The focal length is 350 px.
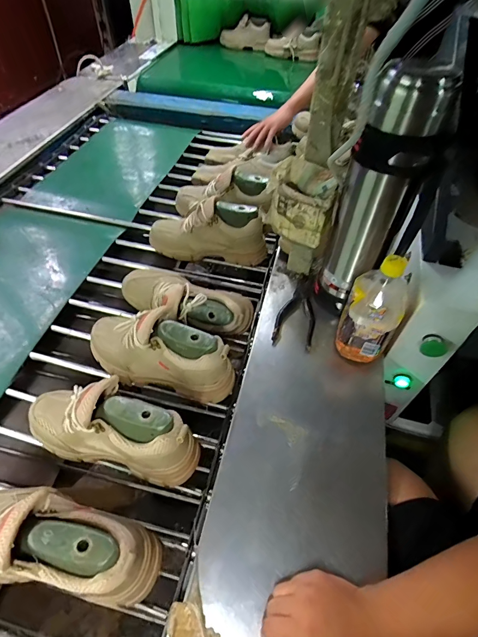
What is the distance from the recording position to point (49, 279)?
81.0 centimetres

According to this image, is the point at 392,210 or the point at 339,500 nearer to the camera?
the point at 339,500

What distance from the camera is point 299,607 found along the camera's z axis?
0.375 meters

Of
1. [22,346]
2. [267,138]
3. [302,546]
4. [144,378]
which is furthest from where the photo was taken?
[267,138]

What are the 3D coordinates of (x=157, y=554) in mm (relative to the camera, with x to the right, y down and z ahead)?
(-105, 306, 447)

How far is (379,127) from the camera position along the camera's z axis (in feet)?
1.515

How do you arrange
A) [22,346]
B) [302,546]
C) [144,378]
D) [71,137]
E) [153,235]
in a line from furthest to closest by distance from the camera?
[71,137] > [153,235] > [22,346] > [144,378] > [302,546]

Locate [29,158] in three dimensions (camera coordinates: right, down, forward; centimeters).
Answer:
(-69.7, -53.2, 115.0)

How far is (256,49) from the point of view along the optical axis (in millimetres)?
2206

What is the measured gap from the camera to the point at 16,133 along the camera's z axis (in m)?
1.229

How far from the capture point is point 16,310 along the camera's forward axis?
754 mm

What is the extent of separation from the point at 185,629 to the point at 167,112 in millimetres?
1670

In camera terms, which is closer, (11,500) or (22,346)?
(11,500)

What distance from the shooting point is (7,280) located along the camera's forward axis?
2.668 ft

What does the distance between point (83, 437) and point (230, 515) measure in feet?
0.761

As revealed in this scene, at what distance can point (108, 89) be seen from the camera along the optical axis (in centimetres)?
156.8

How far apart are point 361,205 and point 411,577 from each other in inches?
19.33

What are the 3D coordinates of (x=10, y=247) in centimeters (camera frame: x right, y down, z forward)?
(-58.8, -18.2, 89.2)

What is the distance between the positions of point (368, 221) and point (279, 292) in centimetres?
24.3

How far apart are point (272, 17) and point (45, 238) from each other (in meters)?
2.021

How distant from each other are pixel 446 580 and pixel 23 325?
79.4cm

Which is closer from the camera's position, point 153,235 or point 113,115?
point 153,235

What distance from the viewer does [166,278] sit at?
2.354ft
